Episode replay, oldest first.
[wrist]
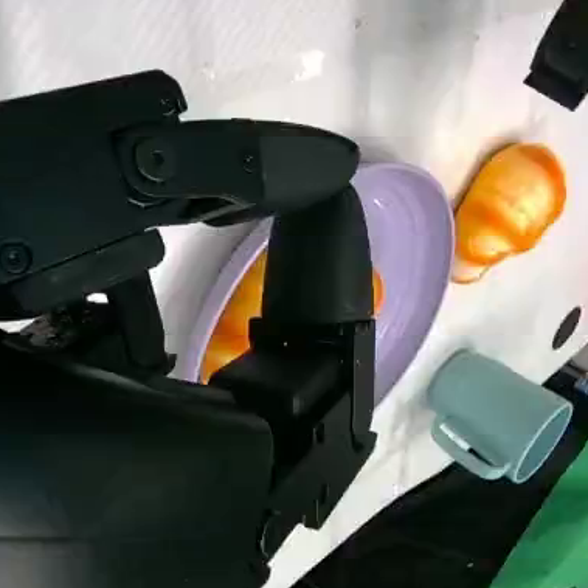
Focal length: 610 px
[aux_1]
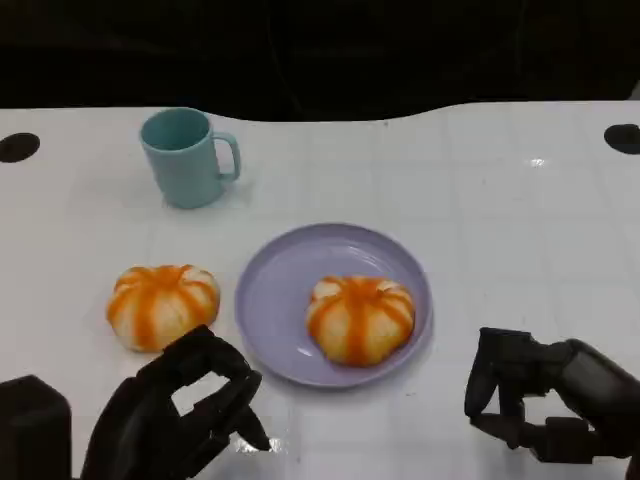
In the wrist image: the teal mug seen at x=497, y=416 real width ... 113 mm.
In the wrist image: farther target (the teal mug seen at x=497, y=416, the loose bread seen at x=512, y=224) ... The teal mug.
